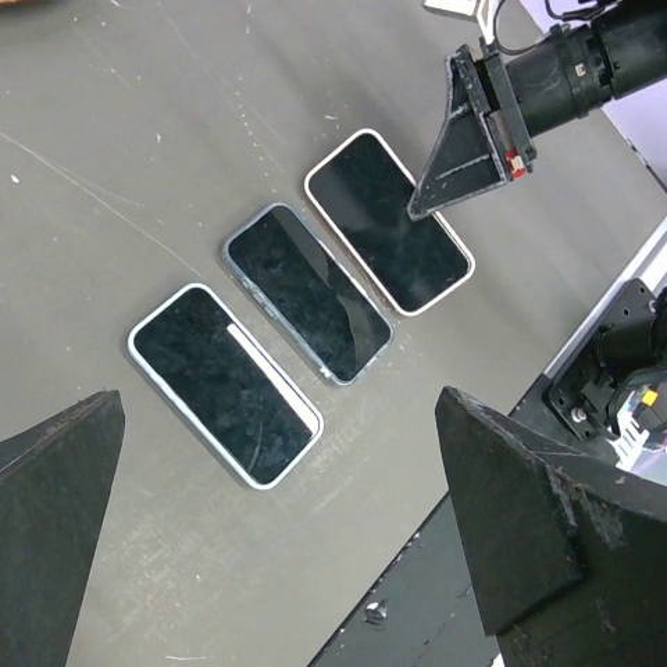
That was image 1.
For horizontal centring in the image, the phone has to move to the right.
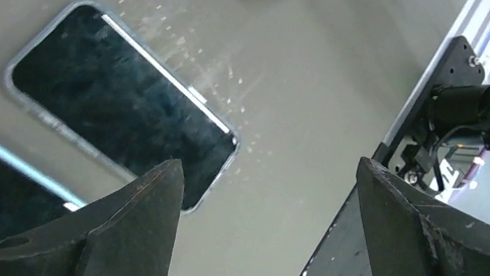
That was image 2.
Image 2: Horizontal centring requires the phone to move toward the right.
